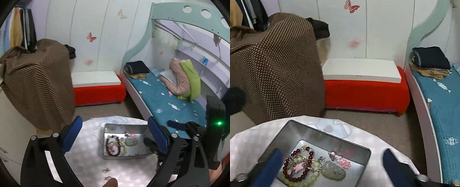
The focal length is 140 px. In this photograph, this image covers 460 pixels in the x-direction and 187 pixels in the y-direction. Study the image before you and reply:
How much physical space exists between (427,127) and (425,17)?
89.7 centimetres

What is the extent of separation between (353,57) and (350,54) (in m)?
0.037

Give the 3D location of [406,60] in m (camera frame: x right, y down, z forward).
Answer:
(0.574, -0.317, 1.155)

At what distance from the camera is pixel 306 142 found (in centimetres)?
24.5

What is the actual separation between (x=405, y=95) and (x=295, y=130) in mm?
968

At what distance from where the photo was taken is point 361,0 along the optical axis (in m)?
0.902

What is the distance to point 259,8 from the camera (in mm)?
797

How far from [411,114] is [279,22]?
1.270 meters

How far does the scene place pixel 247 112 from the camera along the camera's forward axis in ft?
2.519

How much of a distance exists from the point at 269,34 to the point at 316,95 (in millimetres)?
521

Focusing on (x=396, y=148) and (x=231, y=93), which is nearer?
(x=231, y=93)

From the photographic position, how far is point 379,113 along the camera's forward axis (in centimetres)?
120.7

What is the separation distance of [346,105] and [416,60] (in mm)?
691

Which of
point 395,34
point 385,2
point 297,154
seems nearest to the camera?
point 297,154

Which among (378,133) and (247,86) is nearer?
(247,86)

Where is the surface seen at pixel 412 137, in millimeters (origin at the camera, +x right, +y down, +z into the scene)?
(568, 345, 986)

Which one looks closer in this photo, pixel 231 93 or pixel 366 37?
pixel 231 93

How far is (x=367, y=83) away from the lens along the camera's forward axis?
3.290 feet

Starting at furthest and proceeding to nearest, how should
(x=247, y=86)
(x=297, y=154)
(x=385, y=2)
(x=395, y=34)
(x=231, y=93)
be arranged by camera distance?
(x=395, y=34) > (x=385, y=2) > (x=247, y=86) > (x=297, y=154) > (x=231, y=93)

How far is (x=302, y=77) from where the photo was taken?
74.7cm

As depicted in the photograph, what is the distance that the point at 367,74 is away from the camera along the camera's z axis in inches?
39.86

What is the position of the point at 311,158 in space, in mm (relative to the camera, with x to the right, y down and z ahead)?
(-58, 113, 212)

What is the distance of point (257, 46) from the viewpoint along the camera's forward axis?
448 millimetres
